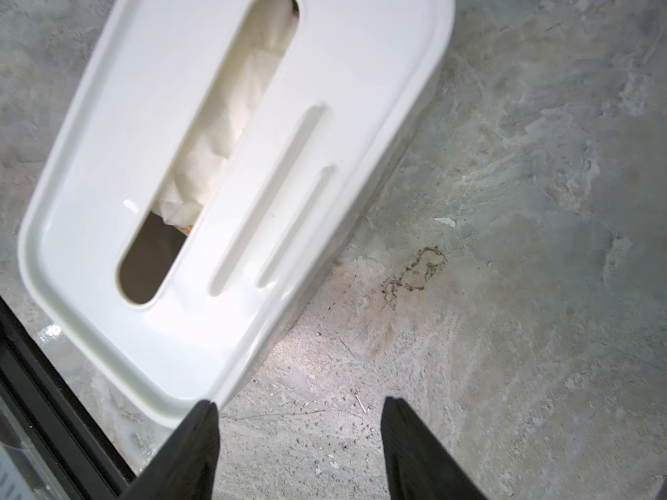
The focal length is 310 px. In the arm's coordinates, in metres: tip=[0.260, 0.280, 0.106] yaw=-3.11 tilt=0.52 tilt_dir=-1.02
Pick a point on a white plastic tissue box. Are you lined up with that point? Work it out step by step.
White plastic tissue box: pixel (362, 88)
Going straight down, the gripper lands at: (341, 324)
Offset right in the image ≈ 0.017 m
Offset up in the image ≈ 0.098 m
Image right, in the arm's axes = (cos(yaw), sin(yaw)) = (cos(-3.11), sin(-3.11)) = (-1.000, -0.032)
Image up, in the arm's axes = (-sin(yaw), cos(yaw)) = (0.032, -1.000)
Move = offset right * image right + offset up * image up = 0.017 * (-1.000, -0.032) + 0.098 * (0.032, -1.000) = (-0.014, -0.099) m
Goal = tip + move = (0.260, 0.280) + (-0.014, -0.099) = (0.246, 0.181) m
Length of the move = sqrt((-0.014)^2 + (-0.099)^2) = 0.100 m
Lined up (within 0.02 m)? 0.100 >= 0.02, so no
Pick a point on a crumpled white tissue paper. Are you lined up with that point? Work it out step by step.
Crumpled white tissue paper: pixel (229, 125)
Going straight down, the gripper lands at: (341, 324)
Offset right in the image ≈ -0.035 m
Offset up in the image ≈ 0.092 m
Image right, in the arm's axes = (cos(yaw), sin(yaw)) = (cos(-3.11), sin(-3.11)) = (-1.000, -0.032)
Image up, in the arm's axes = (-sin(yaw), cos(yaw)) = (0.032, -1.000)
Move = offset right * image right + offset up * image up = -0.035 * (-1.000, -0.032) + 0.092 * (0.032, -1.000) = (0.038, -0.091) m
Goal = tip + move = (0.260, 0.280) + (0.038, -0.091) = (0.298, 0.189) m
Length of the move = sqrt(0.038^2 + (-0.091)^2) = 0.099 m
Lined up (within 0.02 m)? 0.099 >= 0.02, so no
